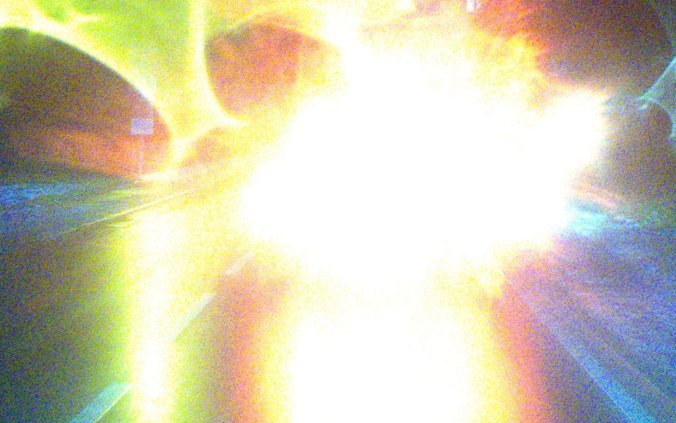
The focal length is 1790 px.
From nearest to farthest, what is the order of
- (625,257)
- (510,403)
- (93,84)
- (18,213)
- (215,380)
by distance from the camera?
(510,403) → (215,380) → (625,257) → (18,213) → (93,84)

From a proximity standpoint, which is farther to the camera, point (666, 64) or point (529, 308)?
point (666, 64)

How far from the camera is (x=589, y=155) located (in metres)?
46.3

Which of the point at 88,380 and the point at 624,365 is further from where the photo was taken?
the point at 624,365

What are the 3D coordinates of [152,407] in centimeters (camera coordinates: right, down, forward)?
(-103, 109, 1007)

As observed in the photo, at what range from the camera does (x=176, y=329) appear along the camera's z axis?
46.2 ft

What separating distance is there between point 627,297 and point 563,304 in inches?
31.3

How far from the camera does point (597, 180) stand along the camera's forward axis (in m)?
46.3

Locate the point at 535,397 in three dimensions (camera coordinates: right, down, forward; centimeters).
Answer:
(119, 111, 1081)

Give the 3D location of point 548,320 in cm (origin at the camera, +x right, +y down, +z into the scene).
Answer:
(182, 93, 1545)

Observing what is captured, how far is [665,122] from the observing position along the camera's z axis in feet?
151

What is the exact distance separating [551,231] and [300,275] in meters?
29.5

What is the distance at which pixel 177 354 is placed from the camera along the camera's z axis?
12514 mm

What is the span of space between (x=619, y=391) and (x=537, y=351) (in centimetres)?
207

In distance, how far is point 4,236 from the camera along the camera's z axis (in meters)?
25.3

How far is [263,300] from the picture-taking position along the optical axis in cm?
1744

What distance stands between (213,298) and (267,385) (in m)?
5.28

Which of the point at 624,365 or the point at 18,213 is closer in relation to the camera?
the point at 624,365

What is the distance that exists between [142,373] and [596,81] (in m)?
35.8

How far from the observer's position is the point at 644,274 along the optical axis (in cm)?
1885

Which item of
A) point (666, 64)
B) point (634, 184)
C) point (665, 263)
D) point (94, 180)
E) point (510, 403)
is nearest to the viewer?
point (510, 403)

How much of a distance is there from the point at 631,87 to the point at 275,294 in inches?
1186

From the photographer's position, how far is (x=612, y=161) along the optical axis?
46.3 m
